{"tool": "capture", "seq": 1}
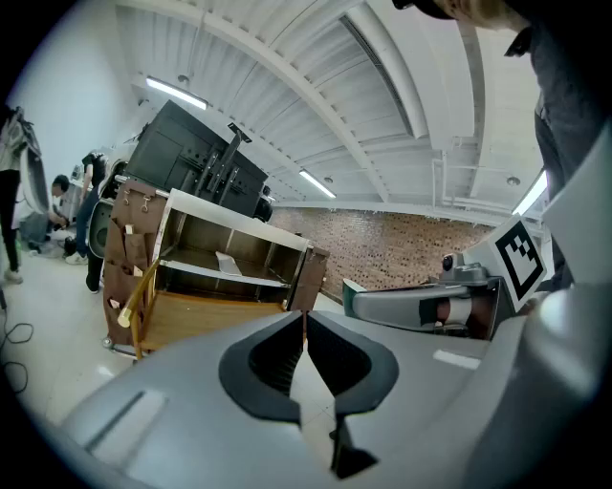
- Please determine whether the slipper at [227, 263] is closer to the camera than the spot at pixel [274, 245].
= Yes.
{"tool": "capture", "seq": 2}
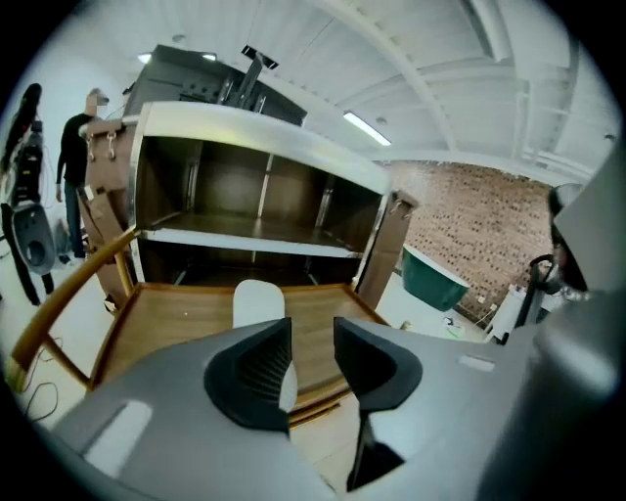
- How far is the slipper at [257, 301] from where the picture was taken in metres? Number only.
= 0.31
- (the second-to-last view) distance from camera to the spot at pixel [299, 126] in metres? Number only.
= 2.15
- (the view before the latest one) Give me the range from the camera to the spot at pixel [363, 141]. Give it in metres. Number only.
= 2.02
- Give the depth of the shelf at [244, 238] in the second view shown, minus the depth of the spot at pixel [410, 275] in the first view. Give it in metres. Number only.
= -2.16
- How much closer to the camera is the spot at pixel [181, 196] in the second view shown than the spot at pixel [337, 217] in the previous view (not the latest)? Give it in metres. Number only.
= 3.84
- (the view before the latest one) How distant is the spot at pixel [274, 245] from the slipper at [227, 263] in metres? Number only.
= 0.51
